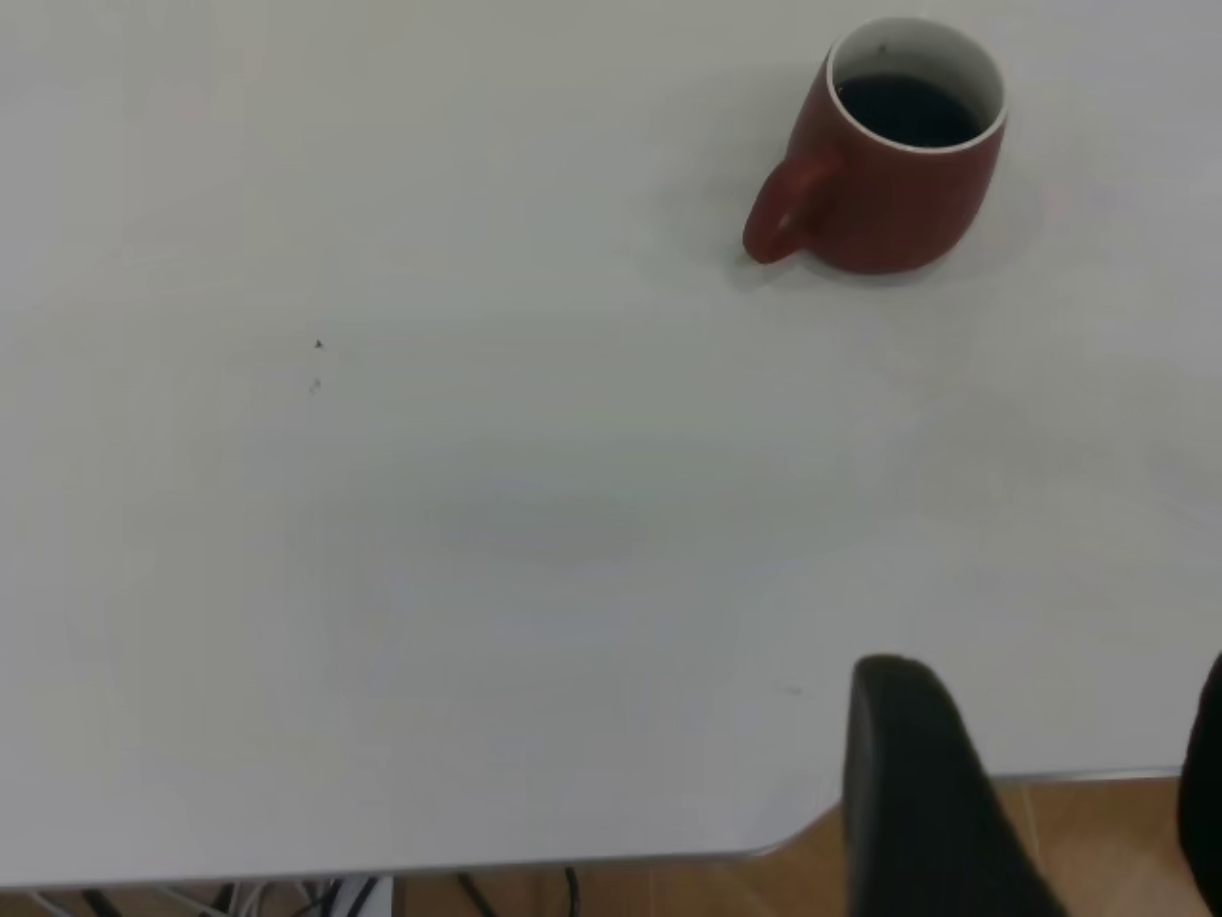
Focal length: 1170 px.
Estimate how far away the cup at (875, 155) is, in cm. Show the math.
Physical span: about 9.3 cm
Opposite edges: (798, 117), (980, 206)
Apparent span = sqrt((980 - 798)^2 + (206 - 117)^2) = 203 px
Distance from the camera = focal length * physical span / apparent span = 1170 * 9.3 / 203 = 53.6 cm
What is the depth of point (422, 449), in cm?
51.5
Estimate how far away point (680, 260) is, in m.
0.56
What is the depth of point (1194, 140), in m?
0.61
